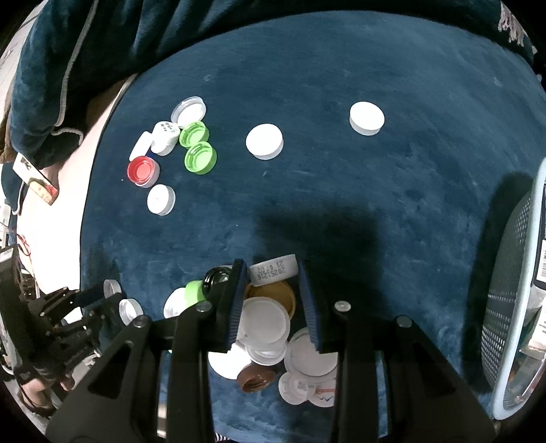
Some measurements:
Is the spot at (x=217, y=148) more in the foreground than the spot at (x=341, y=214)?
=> No
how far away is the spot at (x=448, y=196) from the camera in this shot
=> Roughly 13.8 cm
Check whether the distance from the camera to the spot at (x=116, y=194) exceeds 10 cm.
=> Yes
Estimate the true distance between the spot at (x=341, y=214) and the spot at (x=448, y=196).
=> Roughly 11.0 cm
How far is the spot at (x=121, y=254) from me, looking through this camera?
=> Roughly 20.1 cm
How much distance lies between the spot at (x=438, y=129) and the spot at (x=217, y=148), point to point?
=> Roughly 23.5 cm
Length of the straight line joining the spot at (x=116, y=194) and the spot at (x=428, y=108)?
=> Roughly 39.5 cm
